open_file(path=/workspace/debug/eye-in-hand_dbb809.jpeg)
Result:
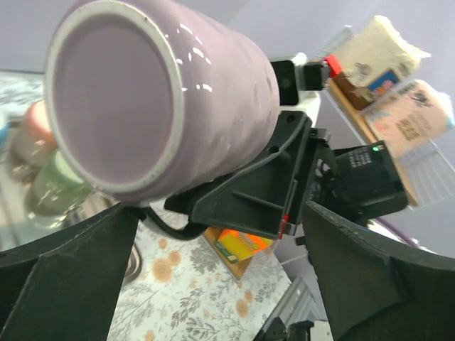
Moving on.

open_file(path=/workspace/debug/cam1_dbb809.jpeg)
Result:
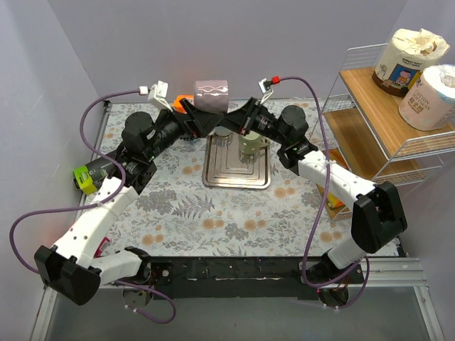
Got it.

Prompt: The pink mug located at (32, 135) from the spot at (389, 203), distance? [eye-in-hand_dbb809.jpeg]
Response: roughly 495 mm

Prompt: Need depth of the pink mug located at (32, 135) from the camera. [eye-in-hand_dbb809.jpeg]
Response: roughly 431 mm

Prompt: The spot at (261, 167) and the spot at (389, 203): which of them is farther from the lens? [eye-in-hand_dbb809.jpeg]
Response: the spot at (389, 203)

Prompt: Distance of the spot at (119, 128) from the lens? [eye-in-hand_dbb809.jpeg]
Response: roughly 101 mm

